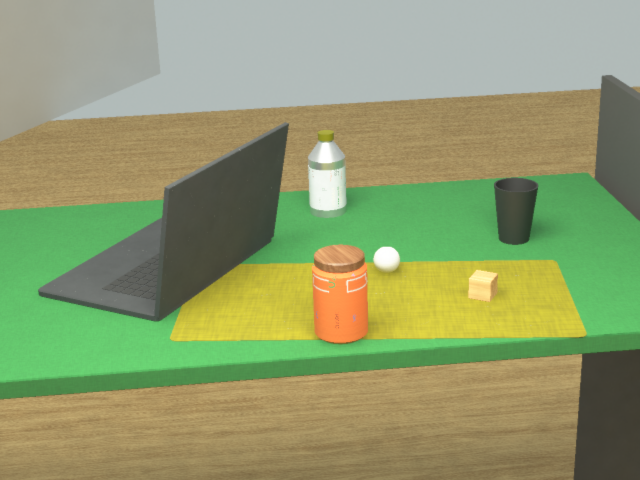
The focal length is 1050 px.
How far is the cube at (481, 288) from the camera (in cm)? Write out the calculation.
Actual size ≈ 4.3 cm
Endpoints: (480, 299), (485, 271)
Size in pixels = √((485 − 480)² + (299 − 271)²) = 28 px
Depth = focal length × actual size / size in pixels = 1050 × 4.3 / 28 = 161.2 cm
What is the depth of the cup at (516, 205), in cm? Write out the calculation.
Actual size ≈ 11.7 cm
Endpoints: (516, 178), (516, 244)
Size in pixels = 244 − 178 = 66 px
Depth = focal length × actual size / size in pixels = 1050 × 11.7 / 66 = 186.1 cm
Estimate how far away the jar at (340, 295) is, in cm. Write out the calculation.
Actual size ≈ 13.9 cm
Endpoints: (338, 245), (342, 343)
Size in pixels = √((342 − 338)² + (343 − 245)²) = 98 px
Depth = focal length × actual size / size in pixels = 1050 × 13.9 / 98 = 148.9 cm
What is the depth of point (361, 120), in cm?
581.8
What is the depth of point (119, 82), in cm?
662.3
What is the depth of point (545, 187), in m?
2.067
